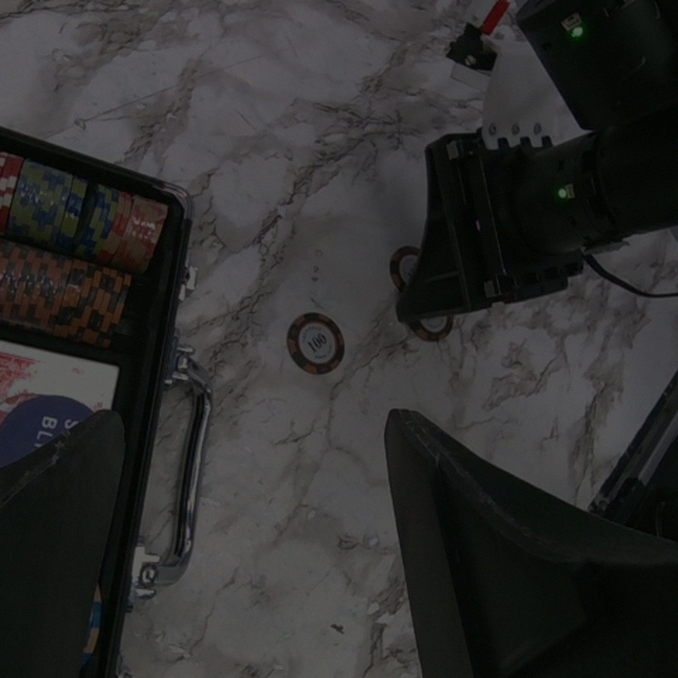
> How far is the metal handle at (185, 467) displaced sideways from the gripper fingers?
left: 4.6 centimeters
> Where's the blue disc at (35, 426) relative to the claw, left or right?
left
